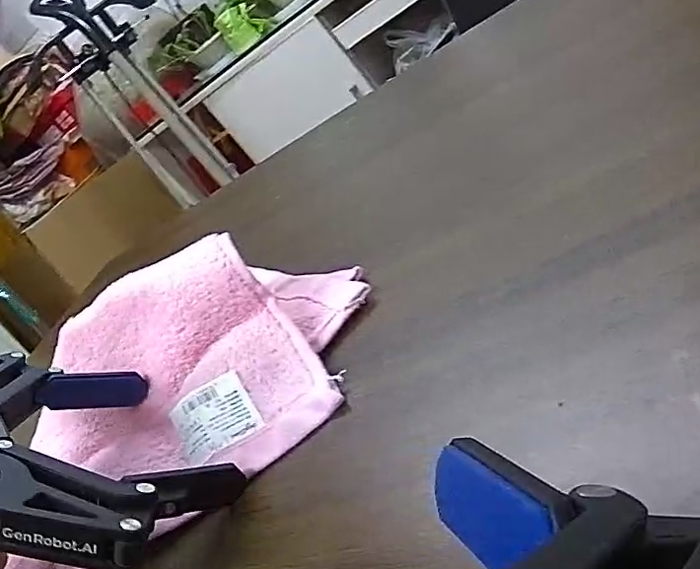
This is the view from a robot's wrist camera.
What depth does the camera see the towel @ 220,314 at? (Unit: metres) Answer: Maybe 0.346 meters.
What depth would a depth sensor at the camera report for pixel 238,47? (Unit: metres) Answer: Pixel 238,47 sits about 1.827 meters away.
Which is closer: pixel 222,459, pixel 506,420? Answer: I'd say pixel 506,420.
